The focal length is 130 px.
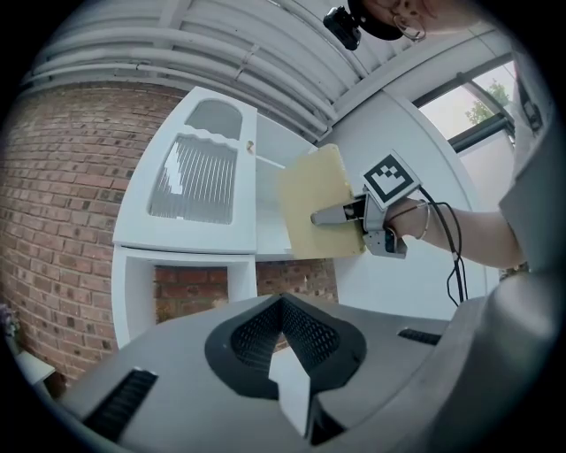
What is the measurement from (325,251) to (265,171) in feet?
1.242

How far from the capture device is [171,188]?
23.4 cm

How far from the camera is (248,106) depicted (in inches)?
18.59

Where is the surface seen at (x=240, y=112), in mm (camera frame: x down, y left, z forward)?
(-461, 176, 430)

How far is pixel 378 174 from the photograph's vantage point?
0.158m

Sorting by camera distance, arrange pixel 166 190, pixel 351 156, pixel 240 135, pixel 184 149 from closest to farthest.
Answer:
pixel 166 190 → pixel 184 149 → pixel 240 135 → pixel 351 156

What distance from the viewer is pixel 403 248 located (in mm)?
178

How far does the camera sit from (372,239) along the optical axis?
19.1 centimetres

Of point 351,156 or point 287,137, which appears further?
point 351,156

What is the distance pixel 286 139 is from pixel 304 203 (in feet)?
1.921

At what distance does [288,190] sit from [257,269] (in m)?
0.461

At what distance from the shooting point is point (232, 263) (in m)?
0.301

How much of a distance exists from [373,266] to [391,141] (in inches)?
40.81

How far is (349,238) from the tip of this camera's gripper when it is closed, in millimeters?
168

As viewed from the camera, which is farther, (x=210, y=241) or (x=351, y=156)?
(x=351, y=156)

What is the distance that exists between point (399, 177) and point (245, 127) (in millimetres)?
499

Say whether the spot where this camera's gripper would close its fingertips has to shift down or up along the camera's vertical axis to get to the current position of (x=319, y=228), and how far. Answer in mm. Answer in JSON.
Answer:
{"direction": "up", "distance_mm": 49}

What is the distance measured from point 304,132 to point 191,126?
1.291m

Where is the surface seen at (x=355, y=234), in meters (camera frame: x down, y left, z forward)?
(0.014, -0.128, 0.223)

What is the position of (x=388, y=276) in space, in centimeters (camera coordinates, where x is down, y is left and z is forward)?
(33.8, -70.8, 73.4)

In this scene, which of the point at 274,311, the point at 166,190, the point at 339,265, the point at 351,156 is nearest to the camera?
the point at 274,311

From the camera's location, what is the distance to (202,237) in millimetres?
243

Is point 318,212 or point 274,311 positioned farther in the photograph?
point 318,212

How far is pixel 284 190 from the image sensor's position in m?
0.315

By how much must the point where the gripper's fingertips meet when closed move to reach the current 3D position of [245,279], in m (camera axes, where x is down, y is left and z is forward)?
(0.077, 0.103, 0.201)

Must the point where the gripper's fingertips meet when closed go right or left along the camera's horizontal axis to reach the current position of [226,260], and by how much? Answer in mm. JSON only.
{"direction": "left", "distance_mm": 129}

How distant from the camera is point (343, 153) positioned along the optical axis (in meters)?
1.210
